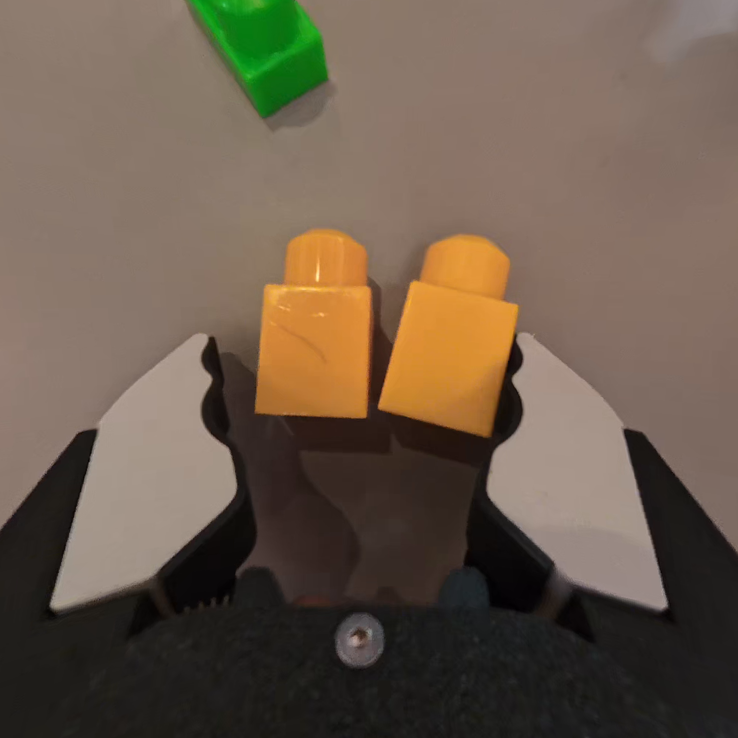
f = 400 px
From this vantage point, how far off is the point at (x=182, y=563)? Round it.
About 6 centimeters.
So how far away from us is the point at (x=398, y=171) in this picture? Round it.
About 15 centimeters.
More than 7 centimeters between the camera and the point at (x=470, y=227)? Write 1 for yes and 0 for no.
1
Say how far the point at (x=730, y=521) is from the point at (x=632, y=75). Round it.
About 16 centimeters.
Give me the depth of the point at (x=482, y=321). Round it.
About 11 centimeters.
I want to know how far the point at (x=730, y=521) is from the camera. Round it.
About 13 centimeters.
